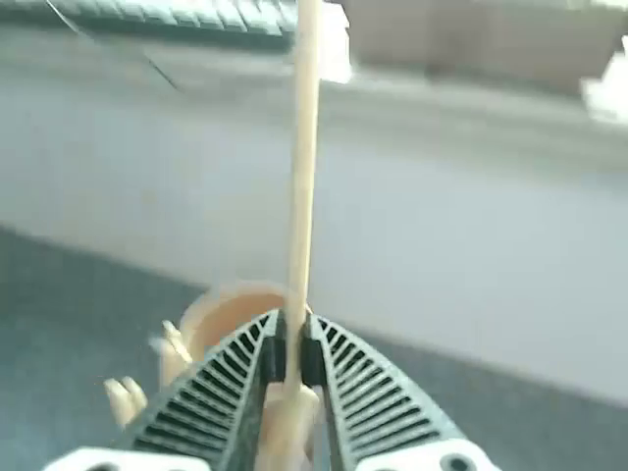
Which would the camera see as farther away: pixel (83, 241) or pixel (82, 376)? pixel (83, 241)
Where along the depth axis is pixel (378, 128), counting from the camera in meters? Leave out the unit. 0.375
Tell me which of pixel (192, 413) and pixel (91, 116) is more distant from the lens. pixel (91, 116)
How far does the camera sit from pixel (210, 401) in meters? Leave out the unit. 0.091
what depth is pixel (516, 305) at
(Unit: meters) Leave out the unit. 0.424
